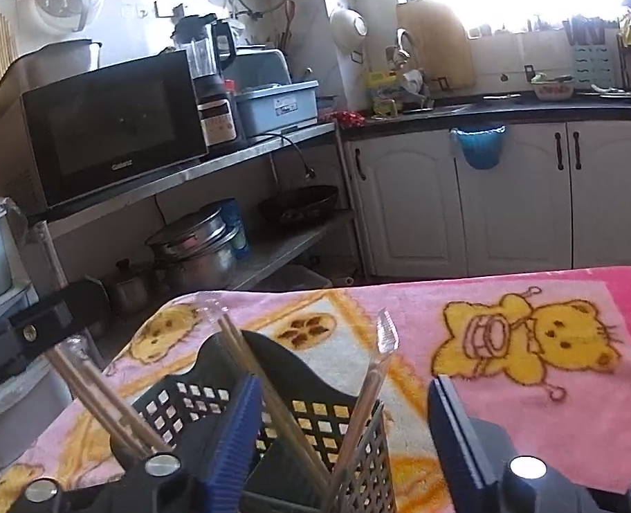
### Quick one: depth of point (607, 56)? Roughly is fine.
4 ft.

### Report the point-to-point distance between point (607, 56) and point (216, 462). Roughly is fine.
7 ft.

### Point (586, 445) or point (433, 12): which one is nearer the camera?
Point (586, 445).

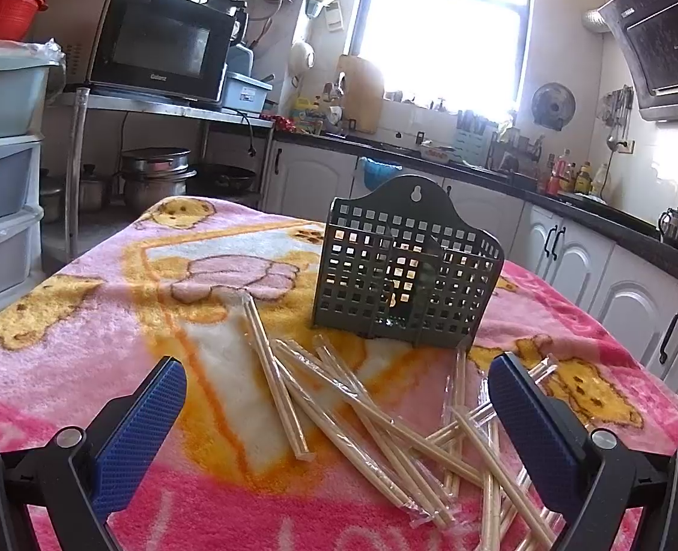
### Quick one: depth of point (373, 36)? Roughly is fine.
7 ft.

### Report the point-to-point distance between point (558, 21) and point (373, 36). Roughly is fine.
4 ft.

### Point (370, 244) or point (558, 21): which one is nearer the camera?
Point (370, 244).

